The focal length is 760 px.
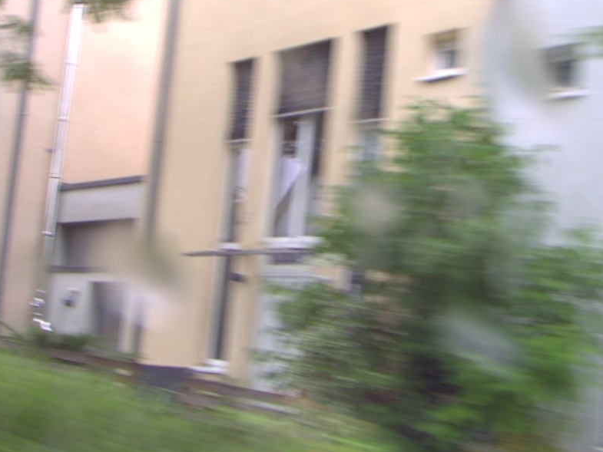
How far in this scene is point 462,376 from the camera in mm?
5835

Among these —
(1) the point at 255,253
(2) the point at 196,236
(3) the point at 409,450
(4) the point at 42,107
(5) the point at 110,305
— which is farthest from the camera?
(4) the point at 42,107

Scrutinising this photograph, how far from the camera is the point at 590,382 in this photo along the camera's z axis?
5.54 meters

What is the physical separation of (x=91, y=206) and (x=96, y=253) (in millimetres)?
912

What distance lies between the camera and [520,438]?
581 cm

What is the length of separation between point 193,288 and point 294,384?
4194 mm

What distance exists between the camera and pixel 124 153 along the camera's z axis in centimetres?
1420

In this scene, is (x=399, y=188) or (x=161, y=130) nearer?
(x=399, y=188)

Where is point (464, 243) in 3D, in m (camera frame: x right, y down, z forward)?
(1.20, 0.13, 5.63)

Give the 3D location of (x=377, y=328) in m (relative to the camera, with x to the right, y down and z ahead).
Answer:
(0.68, 0.89, 6.78)

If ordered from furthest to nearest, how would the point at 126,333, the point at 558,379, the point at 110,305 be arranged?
1. the point at 110,305
2. the point at 126,333
3. the point at 558,379

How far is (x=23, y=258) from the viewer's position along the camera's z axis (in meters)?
12.5

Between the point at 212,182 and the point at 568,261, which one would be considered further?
the point at 212,182

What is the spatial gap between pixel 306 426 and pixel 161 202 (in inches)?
228

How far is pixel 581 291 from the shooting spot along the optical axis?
6207mm

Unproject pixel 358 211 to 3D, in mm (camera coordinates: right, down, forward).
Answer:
(441, -98, 5910)

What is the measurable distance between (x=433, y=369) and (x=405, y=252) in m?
1.02

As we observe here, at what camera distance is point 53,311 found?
1241 centimetres

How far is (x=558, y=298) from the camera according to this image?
7.07 meters

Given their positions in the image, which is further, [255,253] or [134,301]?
[134,301]

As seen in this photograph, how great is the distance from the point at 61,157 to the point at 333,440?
27.9 feet

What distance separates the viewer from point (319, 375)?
20.9 ft

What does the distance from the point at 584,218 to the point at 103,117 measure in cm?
932
